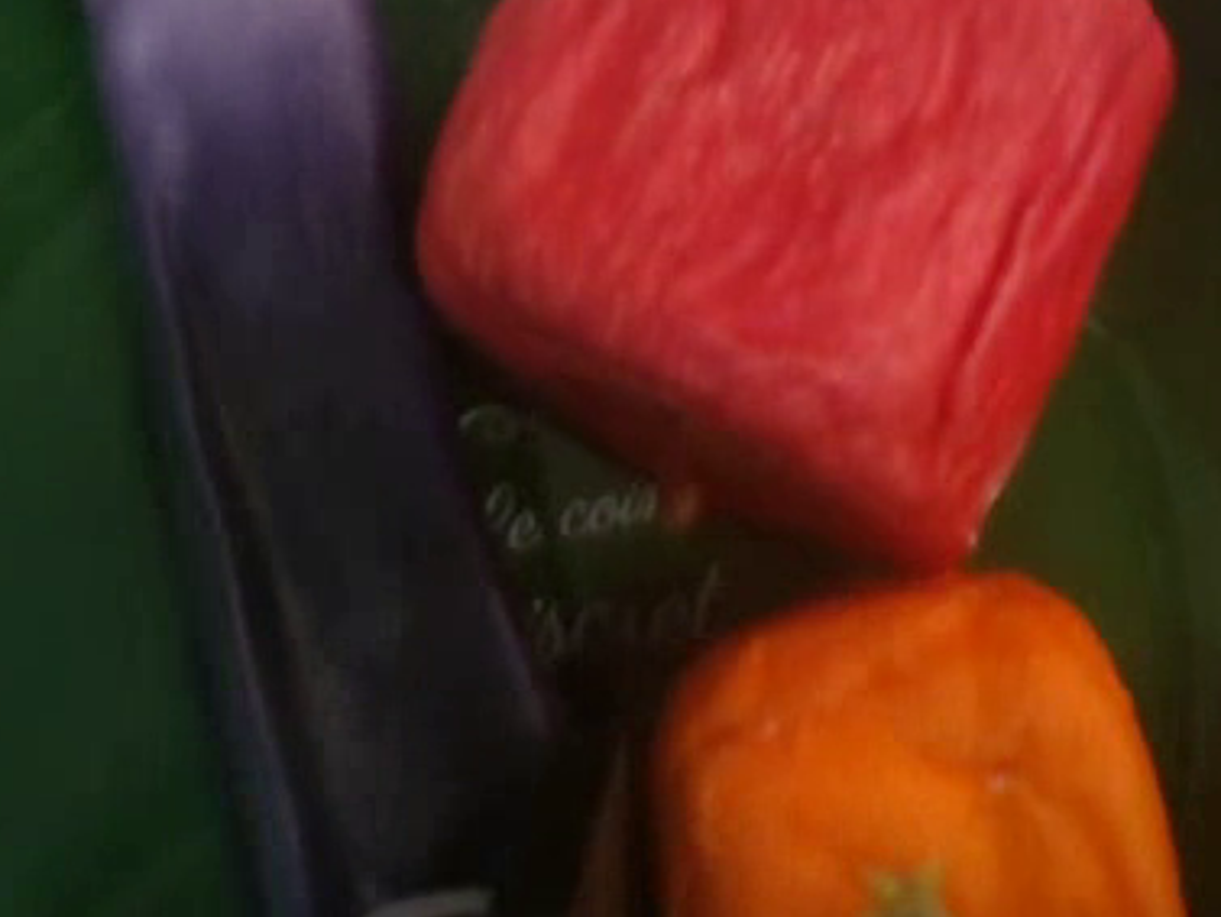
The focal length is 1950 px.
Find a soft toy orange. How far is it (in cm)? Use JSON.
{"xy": [921, 853], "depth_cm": 19.0}
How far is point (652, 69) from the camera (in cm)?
18.7
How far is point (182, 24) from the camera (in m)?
0.220
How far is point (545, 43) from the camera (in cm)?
18.9
